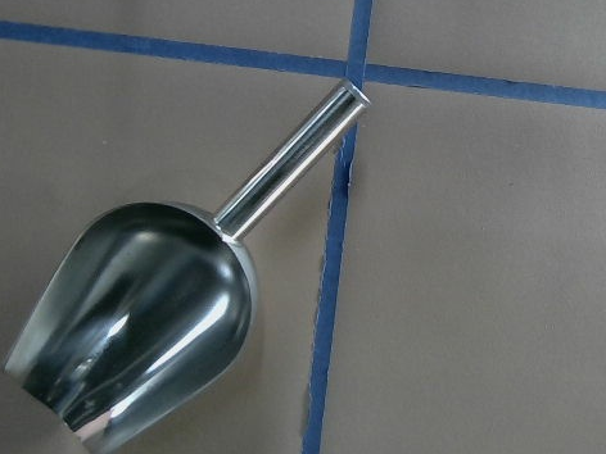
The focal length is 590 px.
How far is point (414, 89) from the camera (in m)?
0.339
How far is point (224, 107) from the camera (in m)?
0.335
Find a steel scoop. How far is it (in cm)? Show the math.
Position in the image: (144, 312)
Edge pixels: (51, 409), (355, 87)
Apparent span = √((355 - 51)² + (409 - 87)²) = 443 px
Physical span ≈ 23.2 cm
Distance = focal length × physical span / apparent span = 590 × 23.2 / 443 = 30.9 cm
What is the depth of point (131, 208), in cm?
29.3
